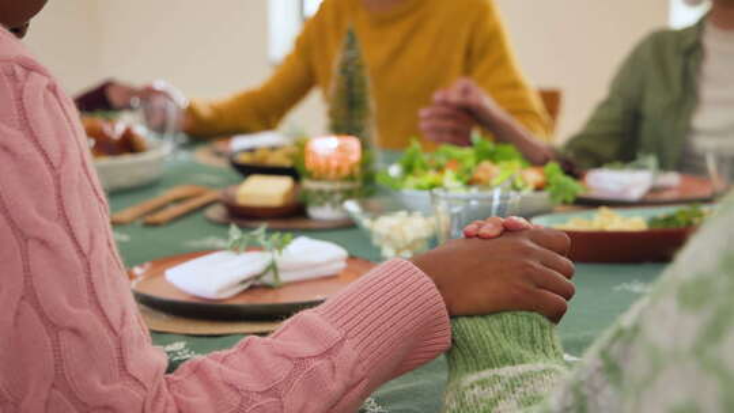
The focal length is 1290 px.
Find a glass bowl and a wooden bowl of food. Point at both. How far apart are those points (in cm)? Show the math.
Glass bowl: at (393, 226), depth ~ 177.1 cm
Wooden bowl of food: at (627, 232), depth ~ 173.9 cm
Offset across the image ~ 31.5 cm
Depth offset = 177.1 - 173.9 = 3.2 cm
Straight-line distance = sqrt(offset across the image**2 + depth offset**2) = sqrt(31.5**2 + 3.2**2) = 31.7 cm
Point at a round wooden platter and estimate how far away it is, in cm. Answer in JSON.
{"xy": [243, 300], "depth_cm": 151.1}
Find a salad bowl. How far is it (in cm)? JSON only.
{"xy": [522, 209], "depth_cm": 199.8}
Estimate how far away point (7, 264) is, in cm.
113.3
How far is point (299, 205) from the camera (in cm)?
212.6
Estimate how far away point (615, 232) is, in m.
1.741
